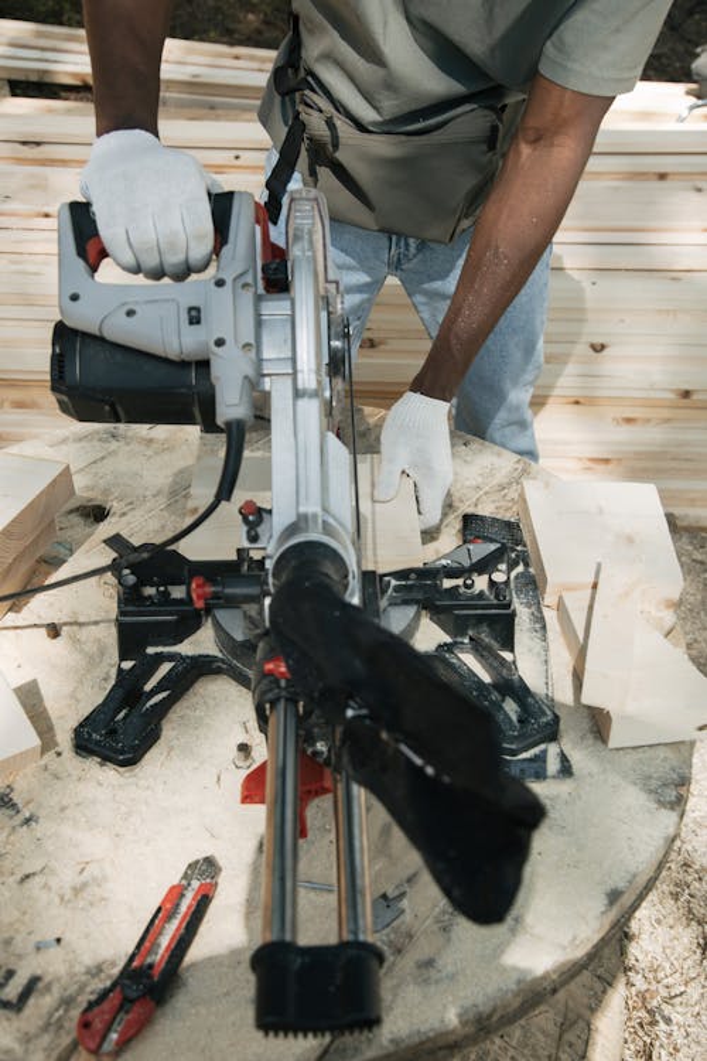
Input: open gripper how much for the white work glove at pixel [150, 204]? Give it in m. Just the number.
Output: 0.10
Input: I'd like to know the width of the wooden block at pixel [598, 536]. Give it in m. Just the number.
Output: 0.13
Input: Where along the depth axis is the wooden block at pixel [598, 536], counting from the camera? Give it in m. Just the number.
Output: 1.38
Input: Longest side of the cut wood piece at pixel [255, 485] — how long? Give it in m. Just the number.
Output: 0.22
